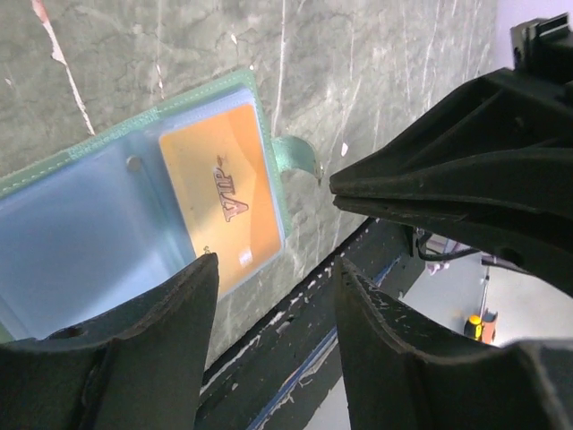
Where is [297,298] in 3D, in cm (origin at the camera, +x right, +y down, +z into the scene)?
(0.8, 6.0, 27.6)

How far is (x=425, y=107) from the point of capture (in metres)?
0.398

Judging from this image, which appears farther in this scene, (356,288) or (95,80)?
(95,80)

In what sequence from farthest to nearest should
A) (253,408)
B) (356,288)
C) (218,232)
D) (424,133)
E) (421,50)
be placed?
1. (421,50)
2. (253,408)
3. (218,232)
4. (424,133)
5. (356,288)

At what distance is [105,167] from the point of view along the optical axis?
0.150 m

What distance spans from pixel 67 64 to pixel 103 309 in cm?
9.5

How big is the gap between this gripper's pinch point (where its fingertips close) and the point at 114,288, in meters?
0.069

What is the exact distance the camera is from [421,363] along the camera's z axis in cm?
4.8

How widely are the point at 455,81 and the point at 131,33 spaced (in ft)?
1.338

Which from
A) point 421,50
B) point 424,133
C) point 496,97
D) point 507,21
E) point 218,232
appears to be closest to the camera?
point 496,97

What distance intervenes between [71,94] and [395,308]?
0.133 meters

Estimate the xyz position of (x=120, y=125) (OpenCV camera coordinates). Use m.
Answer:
(-0.066, -0.035, 0.154)

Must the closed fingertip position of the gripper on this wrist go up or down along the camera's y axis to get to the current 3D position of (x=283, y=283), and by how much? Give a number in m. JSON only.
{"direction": "down", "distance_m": 0.028}

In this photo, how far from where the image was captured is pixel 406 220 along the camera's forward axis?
158 mm

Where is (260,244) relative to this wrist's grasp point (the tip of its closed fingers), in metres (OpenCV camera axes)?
(-0.010, -0.002, 0.064)

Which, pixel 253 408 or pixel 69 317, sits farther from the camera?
pixel 253 408

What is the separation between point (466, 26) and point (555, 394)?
516 millimetres

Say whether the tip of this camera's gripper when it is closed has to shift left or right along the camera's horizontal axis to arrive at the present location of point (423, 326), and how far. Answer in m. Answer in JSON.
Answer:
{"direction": "right", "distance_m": 0.033}

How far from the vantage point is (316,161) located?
0.265 meters

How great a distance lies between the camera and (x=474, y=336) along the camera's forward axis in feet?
2.353

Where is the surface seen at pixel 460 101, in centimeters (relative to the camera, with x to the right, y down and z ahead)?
(7.4, -4.8, 16.2)

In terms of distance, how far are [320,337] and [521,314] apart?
89.9cm

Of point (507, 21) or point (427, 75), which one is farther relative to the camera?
point (507, 21)

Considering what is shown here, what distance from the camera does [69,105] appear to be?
141 mm

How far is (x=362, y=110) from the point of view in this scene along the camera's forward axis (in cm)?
29.9

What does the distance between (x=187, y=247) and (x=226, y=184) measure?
35mm

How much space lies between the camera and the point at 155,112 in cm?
16.4
